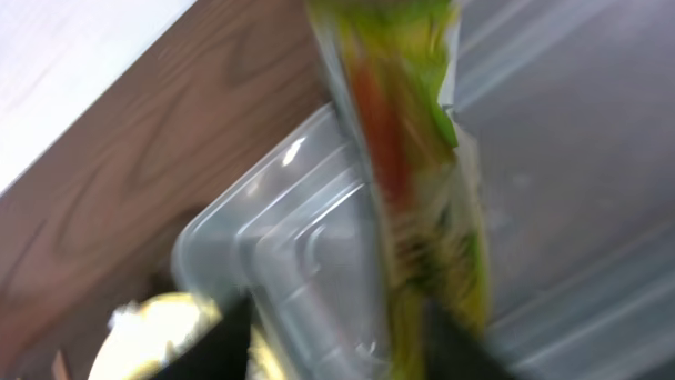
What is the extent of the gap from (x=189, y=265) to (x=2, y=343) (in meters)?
0.340

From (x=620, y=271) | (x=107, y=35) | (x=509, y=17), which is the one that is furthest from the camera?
(x=107, y=35)

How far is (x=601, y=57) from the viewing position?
20.5 centimetres

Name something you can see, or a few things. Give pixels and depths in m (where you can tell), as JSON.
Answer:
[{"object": "slim green-yellow wrapper", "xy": [407, 177]}, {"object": "tub", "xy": [581, 153], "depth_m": 0.205}]

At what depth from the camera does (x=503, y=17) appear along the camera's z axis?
22.2 cm

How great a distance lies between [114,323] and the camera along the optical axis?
0.277m

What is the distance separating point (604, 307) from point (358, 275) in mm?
136

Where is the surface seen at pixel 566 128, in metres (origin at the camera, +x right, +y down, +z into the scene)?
(0.132, -0.036, 0.208)

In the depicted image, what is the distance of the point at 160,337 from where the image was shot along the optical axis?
26.3cm

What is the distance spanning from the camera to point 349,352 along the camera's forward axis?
233 millimetres

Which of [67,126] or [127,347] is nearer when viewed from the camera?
[127,347]

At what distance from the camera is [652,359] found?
0.610 ft

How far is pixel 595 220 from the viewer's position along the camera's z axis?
20.0 centimetres

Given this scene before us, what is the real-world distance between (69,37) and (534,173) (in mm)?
360

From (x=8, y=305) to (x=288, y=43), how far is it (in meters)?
0.380

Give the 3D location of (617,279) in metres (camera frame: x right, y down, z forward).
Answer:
(0.150, 0.048, 0.194)

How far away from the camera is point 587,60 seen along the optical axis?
0.680ft

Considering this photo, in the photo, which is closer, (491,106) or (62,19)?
(491,106)
